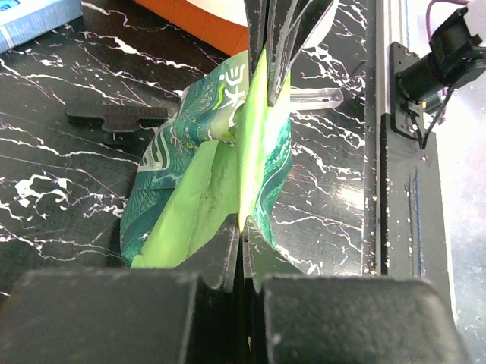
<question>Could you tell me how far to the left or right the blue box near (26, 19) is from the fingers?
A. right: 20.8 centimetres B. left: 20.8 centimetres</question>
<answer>B.</answer>
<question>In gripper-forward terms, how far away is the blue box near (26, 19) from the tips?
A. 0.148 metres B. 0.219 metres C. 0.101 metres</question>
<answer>B.</answer>
